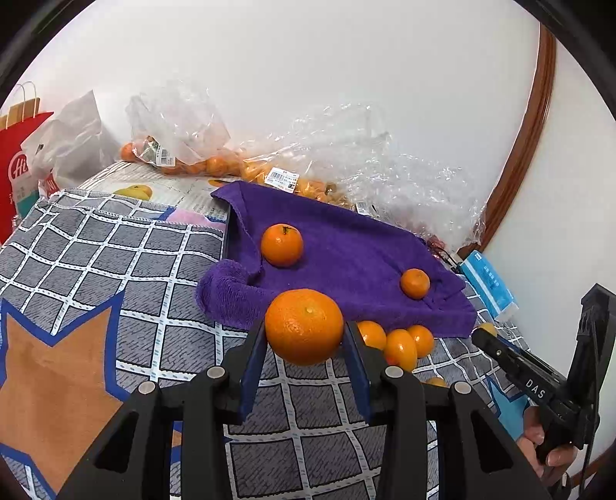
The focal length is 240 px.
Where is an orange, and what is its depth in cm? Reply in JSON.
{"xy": [304, 326], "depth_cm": 10.4}
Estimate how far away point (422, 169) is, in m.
0.359
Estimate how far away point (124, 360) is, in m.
0.106
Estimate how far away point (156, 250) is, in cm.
19.0
